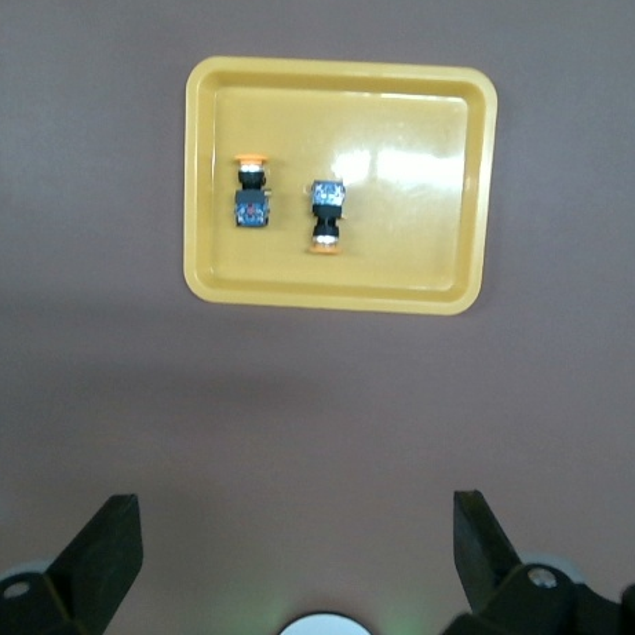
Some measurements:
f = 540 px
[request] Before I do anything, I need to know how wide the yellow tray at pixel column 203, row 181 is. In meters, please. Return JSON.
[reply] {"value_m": 0.332}
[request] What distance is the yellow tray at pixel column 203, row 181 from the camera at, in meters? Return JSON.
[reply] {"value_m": 0.596}
